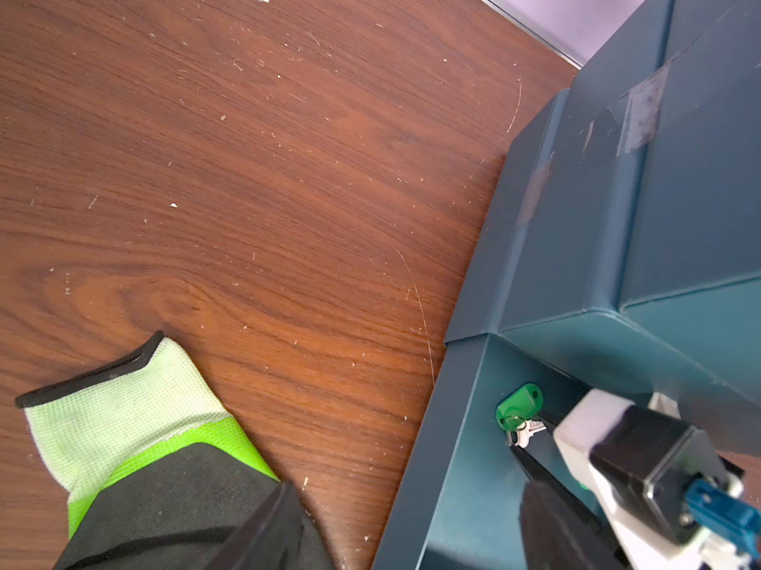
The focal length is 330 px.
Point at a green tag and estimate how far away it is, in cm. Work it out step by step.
Position in the image: (518, 408)
Edge pixels: (498, 424), (541, 391)
Size in the image = √((541 - 498)² + (424 - 391)²) = 54 px
True size ≈ 4.5 cm
Distance from the camera = focal length × true size / size in the image = 330 × 4.5 / 54 = 27.5 cm
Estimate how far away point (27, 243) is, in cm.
18.9
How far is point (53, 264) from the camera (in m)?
0.191
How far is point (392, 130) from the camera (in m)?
0.290
